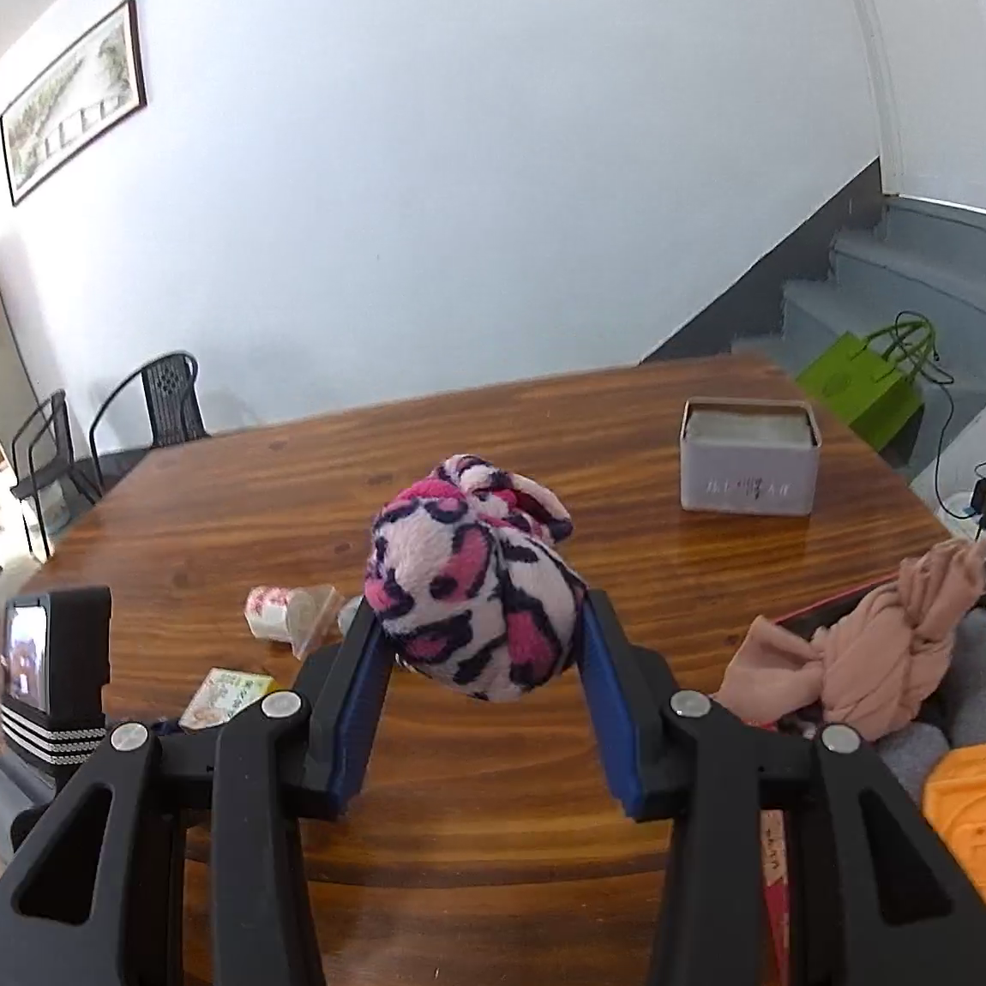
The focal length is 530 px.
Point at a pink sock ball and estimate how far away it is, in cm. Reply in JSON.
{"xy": [473, 571], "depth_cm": 10.3}
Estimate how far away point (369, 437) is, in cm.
62.6
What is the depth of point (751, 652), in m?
0.19
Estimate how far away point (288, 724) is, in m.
0.07
